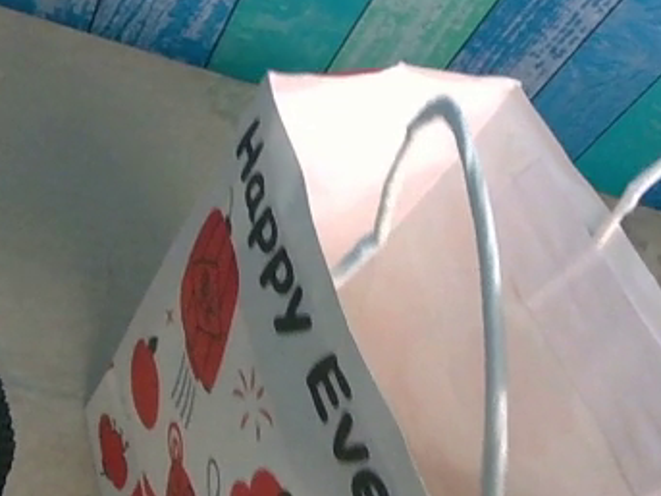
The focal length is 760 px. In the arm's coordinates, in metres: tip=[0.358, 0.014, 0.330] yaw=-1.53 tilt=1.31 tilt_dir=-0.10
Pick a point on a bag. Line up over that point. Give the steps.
Bag: pixel (286, 419)
Spot straight below the gripper: below the picture
Gap right in the picture ≈ 0.031 m
Gap up in the picture ≈ 0.049 m
Picture right, in the arm's axes = (cos(yaw), sin(yaw)) = (cos(-1.53), sin(-1.53)) = (0.041, -0.999)
Picture up, in the arm's axes = (-sin(yaw), cos(yaw)) = (0.999, 0.041)
Move = gap right × picture right + gap up × picture up = 0.031 × (0.041, -0.999) + 0.049 × (0.999, 0.041) = (0.050, -0.029) m
Goal = tip + move = (0.358, 0.014) + (0.050, -0.029) = (0.408, -0.015) m
Distance to move = √(0.050² + (-0.029)²) = 0.058 m
Already lined up (within 0.02 m)? 0.058 ≥ 0.02, so no
